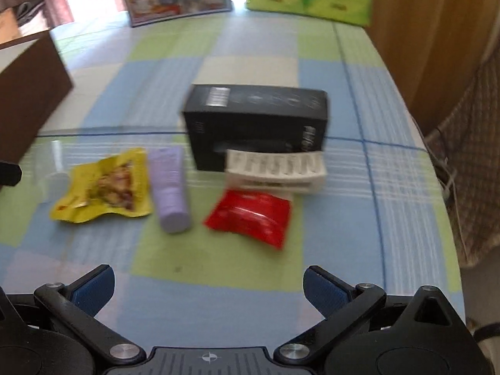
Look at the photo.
<question>Across the image, toward the red packet, which way does the purple tube need to go? Left or right?</question>
<answer>Right</answer>
<question>In terms of the image's left and right, which way does the purple tube go to reach the checked cloth near <248, 46>?</question>
<answer>Right</answer>
<question>Which way, closer to the camera or farther from it, must the checked cloth near <248, 46> be carried to arrive at the red packet?</question>
<answer>Closer</answer>
<question>Is the purple tube found to the left or right of the black box near <255, 120> in this wrist-cam image?</question>
<answer>Left</answer>
<question>would the checked cloth near <248, 46> travel farther from the camera or closer to it on its way to the purple tube?</question>
<answer>Closer</answer>
<question>From this view, does the purple tube appear narrower than 0.87 inches?</question>
<answer>No</answer>
<question>Would the red packet be narrow enough to fit between fingers spread 1 inch apart?</question>
<answer>No</answer>
